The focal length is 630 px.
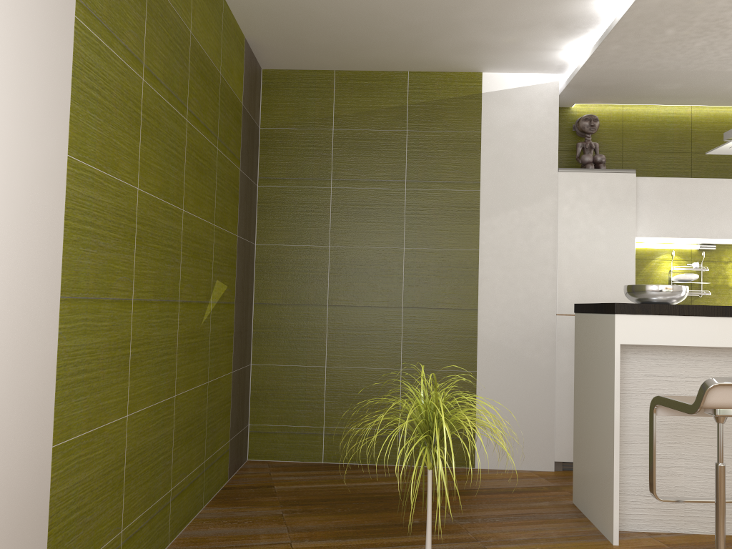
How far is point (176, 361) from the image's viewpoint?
2840 mm

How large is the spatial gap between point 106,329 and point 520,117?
10.8 ft

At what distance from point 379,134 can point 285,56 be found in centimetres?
82

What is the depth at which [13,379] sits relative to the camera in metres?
1.60

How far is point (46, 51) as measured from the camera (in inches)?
67.7

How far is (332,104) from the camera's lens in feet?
14.7

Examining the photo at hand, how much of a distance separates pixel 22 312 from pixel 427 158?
3.23 m

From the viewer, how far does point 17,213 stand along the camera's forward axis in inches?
63.2

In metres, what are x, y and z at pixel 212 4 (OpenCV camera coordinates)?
(-0.79, -1.39, 3.26)

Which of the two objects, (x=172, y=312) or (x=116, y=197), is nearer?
(x=116, y=197)

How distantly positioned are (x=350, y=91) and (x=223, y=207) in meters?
1.47

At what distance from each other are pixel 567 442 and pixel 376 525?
177 cm

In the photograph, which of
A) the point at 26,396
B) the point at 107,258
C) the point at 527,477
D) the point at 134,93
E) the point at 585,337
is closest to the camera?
the point at 26,396

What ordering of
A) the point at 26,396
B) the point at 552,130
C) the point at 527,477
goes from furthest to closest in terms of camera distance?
the point at 552,130 → the point at 527,477 → the point at 26,396

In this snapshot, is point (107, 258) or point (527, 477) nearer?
point (107, 258)

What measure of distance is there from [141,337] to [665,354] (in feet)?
8.20

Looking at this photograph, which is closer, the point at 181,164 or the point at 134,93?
the point at 134,93

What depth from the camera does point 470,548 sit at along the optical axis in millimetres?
2875

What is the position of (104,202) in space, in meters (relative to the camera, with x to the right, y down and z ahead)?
(-0.86, -0.24, 2.08)

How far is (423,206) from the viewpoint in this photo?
4426 mm

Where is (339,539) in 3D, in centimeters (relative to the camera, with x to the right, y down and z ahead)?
(-12, 123, 294)

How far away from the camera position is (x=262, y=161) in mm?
4484

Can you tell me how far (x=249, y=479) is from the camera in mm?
3906
